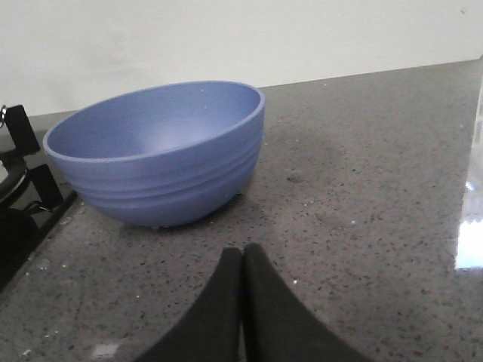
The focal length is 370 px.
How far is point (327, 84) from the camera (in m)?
0.512
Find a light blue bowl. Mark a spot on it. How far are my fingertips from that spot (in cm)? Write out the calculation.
Where the fingertips would meet: at (246, 273), depth ≈ 11.7 cm
Light blue bowl: at (158, 156), depth ≈ 19.0 cm
Ahead = object depth − fingertip depth = 19.0 − 11.7 = 7.3 cm
Right of the fingertips ≈ -4.5 cm
Down from the fingertips ≈ -4.0 cm
Straight-line distance = √(ahead² + right² + down²) = √(7.3² + (-4.5)² + (-4.0)²) = 9.5 cm
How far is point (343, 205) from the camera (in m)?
0.254
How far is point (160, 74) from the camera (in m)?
0.556
